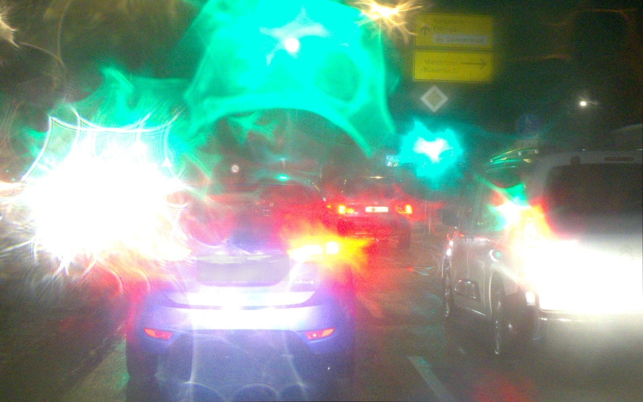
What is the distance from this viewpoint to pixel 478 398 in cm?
825

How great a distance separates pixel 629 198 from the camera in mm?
8904

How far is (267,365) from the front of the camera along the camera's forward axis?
7854mm

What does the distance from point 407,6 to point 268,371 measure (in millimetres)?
25664

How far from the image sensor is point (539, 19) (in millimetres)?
32322

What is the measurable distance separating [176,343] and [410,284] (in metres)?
1.67

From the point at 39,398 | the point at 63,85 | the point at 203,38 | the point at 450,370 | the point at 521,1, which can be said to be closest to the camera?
the point at 39,398

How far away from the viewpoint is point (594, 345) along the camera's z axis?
28.8ft

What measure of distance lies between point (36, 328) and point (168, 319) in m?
3.06

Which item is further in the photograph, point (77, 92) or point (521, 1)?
point (77, 92)

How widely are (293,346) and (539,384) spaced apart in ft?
6.92

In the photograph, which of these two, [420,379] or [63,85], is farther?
[63,85]

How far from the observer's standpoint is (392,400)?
791 cm

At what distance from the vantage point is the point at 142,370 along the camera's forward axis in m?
7.88

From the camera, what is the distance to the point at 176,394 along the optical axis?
7.92 m

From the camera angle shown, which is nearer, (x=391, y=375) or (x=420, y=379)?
(x=391, y=375)

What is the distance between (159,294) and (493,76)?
2573cm

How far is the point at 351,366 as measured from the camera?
797cm

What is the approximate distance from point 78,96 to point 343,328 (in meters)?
41.5

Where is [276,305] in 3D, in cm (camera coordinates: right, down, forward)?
(-30, 74, 793)

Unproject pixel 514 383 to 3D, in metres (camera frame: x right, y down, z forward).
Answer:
(1.51, 1.43, 8.88)

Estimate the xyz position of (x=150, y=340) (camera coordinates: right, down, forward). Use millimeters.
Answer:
(-1166, 985, 7928)

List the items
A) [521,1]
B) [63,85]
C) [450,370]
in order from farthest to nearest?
1. [63,85]
2. [521,1]
3. [450,370]
